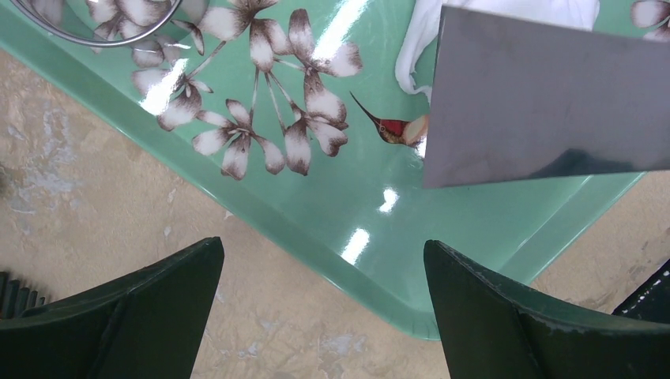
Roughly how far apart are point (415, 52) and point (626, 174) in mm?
148

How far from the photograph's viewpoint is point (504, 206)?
21.2 centimetres

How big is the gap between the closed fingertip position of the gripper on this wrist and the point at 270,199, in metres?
0.064

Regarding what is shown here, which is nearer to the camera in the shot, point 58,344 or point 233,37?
point 58,344

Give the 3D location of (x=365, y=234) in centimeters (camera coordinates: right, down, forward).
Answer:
(1.6, 2.6, 21.0)

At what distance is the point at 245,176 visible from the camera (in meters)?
0.194

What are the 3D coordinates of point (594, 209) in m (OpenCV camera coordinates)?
(0.165, 0.011, 0.218)

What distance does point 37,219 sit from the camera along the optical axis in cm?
19.5

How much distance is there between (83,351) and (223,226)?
0.452 feet

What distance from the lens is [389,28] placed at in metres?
0.177

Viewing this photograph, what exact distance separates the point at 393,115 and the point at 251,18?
0.293ft

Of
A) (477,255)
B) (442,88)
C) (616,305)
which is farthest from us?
(616,305)

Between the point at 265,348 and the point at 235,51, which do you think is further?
the point at 265,348

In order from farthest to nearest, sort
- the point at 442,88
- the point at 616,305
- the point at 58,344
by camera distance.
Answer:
the point at 616,305 > the point at 442,88 > the point at 58,344

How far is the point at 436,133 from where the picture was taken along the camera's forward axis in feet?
0.590

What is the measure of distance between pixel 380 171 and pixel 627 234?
18.1cm

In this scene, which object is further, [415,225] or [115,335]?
[415,225]

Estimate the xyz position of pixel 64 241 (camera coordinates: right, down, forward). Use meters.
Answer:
(-0.164, 0.029, 0.199)

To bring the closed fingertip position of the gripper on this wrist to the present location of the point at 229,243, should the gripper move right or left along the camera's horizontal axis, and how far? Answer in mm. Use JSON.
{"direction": "left", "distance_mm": 60}

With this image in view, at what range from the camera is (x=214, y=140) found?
0.188 m

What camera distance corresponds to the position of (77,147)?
0.607ft

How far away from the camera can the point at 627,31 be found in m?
0.187

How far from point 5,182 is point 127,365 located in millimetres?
177

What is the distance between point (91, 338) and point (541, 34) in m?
0.218

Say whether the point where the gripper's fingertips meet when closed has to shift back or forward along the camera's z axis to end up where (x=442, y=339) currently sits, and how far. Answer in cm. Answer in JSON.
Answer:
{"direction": "back", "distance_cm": 2.7}

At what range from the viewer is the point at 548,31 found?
174 millimetres

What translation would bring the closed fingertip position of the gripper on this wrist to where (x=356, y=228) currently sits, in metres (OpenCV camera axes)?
(0.018, -0.002, 0.061)
